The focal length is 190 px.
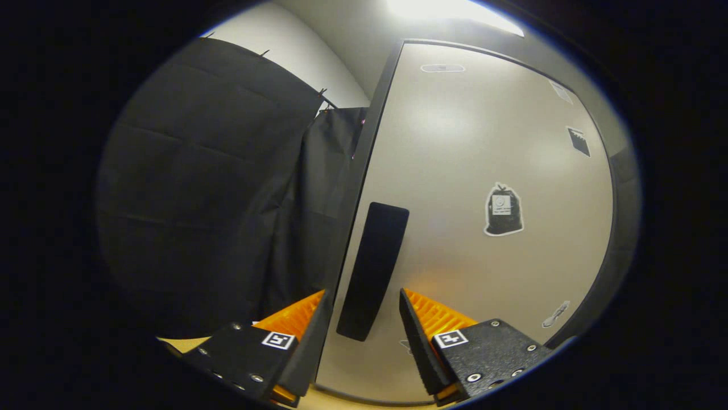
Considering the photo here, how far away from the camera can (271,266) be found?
792 mm

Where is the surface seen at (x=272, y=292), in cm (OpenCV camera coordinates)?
(-48.9, 49.6, 77.8)

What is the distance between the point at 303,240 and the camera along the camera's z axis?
0.816 meters

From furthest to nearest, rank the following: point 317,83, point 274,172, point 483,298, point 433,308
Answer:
point 317,83 > point 274,172 > point 483,298 > point 433,308

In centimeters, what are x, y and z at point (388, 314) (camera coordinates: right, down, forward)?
(2.2, 11.4, 14.7)

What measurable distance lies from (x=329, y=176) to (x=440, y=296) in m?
0.870

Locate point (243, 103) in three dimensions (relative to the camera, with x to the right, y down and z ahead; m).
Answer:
(-0.615, -0.608, 0.608)

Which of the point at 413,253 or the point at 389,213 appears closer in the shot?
the point at 389,213

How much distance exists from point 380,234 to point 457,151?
0.112 meters

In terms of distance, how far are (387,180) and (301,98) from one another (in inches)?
48.56

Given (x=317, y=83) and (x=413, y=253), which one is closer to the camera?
(x=413, y=253)

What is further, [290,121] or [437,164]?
[290,121]

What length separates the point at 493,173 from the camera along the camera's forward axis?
134mm

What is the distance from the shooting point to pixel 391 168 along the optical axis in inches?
6.42

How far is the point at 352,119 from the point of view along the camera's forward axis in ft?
3.337

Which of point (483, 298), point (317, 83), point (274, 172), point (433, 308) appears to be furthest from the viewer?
point (317, 83)

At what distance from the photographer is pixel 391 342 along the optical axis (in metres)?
0.141

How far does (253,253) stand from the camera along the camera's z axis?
746 millimetres

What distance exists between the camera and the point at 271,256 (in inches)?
31.37

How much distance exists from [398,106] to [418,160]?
7.9 centimetres

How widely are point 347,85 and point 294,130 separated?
1.135 m

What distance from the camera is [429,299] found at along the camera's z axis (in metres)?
0.114

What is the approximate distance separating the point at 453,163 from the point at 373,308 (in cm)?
15.5
